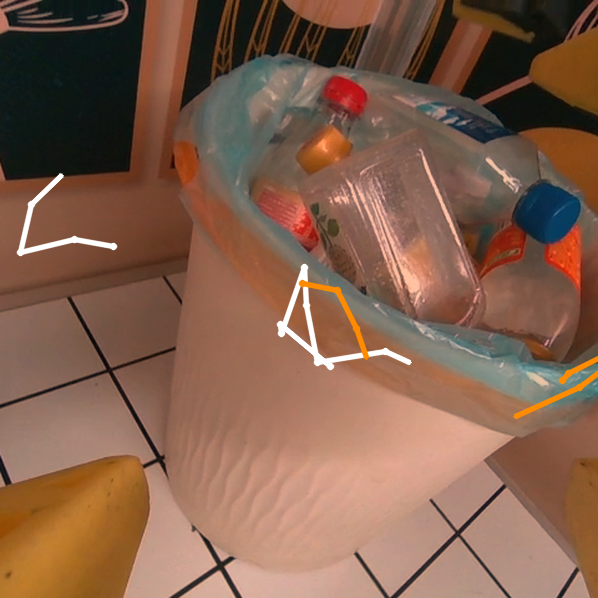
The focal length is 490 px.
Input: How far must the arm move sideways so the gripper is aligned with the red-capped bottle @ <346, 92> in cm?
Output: 0.4 left
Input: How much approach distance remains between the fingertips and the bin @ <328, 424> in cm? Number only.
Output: 10.9
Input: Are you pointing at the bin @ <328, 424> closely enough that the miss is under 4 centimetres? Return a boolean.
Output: false
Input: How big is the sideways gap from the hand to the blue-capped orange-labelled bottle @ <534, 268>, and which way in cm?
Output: 9.9 right
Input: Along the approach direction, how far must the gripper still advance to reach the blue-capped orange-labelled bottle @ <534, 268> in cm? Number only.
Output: 18.1
